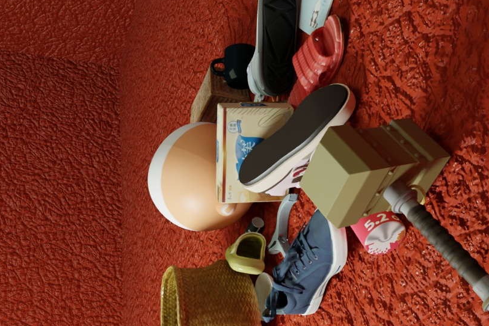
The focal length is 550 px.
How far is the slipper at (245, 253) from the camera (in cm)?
122.3
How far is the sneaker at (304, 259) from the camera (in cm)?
96.3
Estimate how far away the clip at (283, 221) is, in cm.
115.9
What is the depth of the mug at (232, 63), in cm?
141.4
